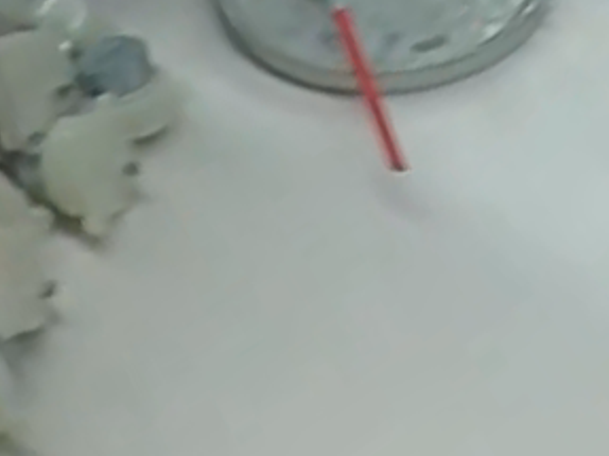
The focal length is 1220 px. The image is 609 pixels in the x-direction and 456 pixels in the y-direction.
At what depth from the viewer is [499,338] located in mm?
357

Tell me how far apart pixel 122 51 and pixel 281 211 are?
0.077 meters

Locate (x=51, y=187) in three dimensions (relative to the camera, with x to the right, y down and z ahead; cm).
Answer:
(-7.8, -1.3, 39.1)

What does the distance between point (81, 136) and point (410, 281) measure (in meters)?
0.114

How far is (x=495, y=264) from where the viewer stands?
0.370m

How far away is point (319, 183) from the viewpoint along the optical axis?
388 millimetres

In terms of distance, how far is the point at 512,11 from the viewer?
435mm

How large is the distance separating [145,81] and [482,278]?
13.1cm

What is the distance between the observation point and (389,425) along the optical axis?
34.8 centimetres

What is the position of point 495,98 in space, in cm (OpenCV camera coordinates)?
(6.5, -4.4, 41.1)

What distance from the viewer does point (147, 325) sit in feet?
1.230

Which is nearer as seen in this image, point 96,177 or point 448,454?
point 448,454

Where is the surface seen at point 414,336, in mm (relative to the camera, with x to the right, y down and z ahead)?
(33, 32, 361)

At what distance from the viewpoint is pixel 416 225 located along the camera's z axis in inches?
14.90

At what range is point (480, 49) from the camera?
1.397 ft

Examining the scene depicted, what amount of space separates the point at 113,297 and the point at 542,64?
161 mm

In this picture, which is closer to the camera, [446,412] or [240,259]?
[446,412]

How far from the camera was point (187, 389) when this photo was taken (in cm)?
36.1

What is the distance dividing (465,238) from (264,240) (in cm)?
6.2

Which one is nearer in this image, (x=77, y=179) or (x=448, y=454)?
(x=448, y=454)
